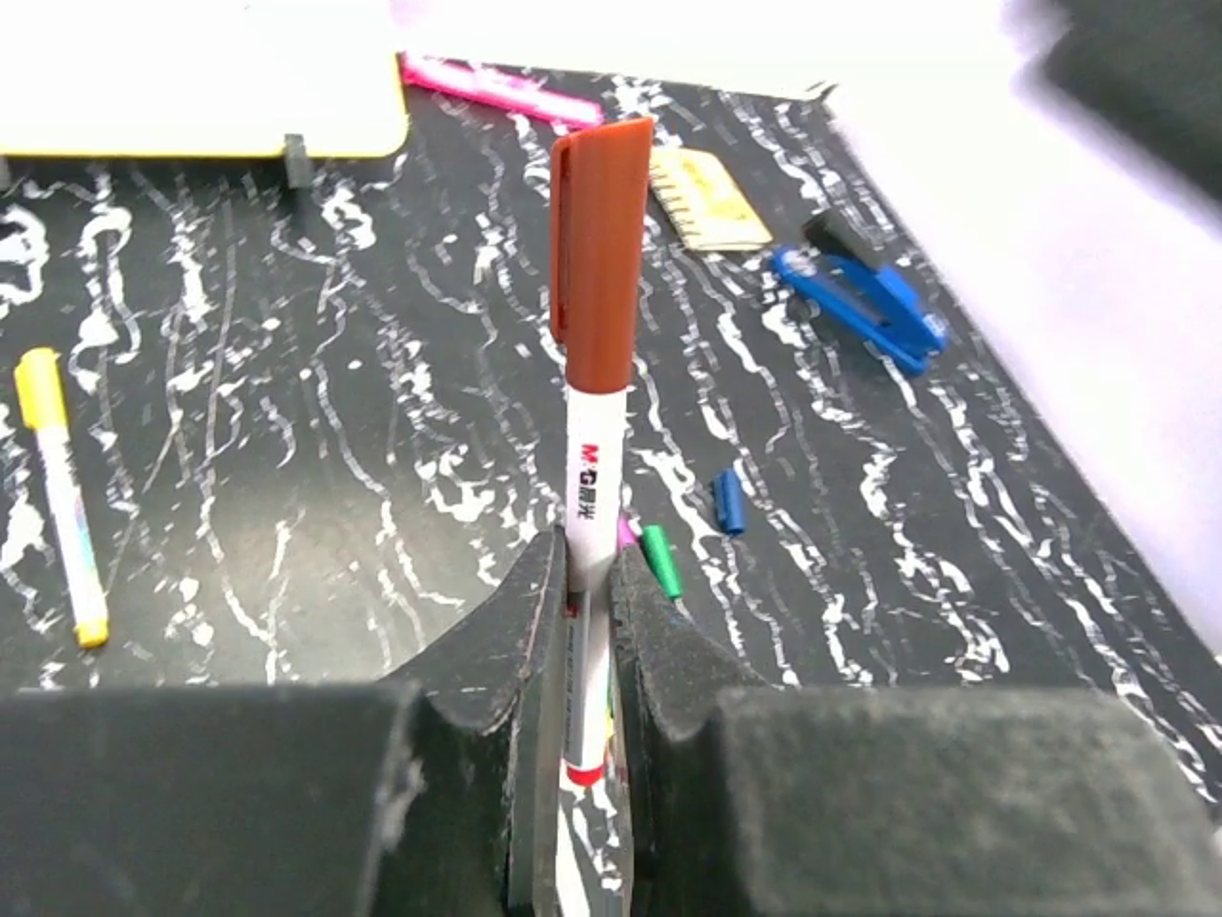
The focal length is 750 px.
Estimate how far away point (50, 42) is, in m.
0.372
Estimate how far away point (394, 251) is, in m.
0.462
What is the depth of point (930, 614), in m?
0.477
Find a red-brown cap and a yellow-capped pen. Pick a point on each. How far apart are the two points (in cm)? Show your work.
Red-brown cap: at (600, 163), depth ~ 10.7 cm
Yellow-capped pen: at (41, 390), depth ~ 32.8 cm
Gap across the image ~ 24.7 cm
Depth gap = 32.8 - 10.7 = 22.1 cm
Straight-line distance = sqrt(gap across the image**2 + depth gap**2) = sqrt(24.7**2 + 22.1**2) = 33.1 cm
